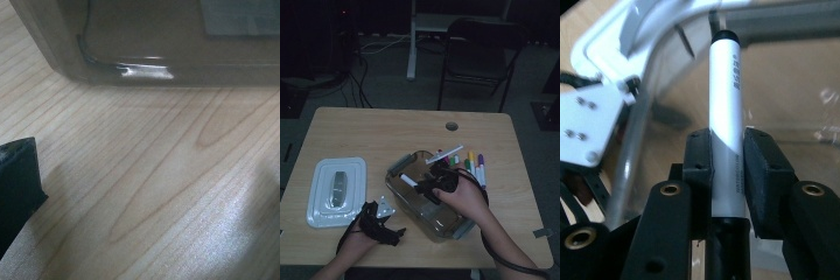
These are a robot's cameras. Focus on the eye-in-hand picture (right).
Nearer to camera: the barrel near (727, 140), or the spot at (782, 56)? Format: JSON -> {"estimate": "barrel near (727, 140)"}
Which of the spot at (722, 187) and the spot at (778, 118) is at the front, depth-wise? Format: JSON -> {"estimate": "spot at (722, 187)"}
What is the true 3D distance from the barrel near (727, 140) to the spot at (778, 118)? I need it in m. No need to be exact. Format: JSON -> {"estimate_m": 0.16}
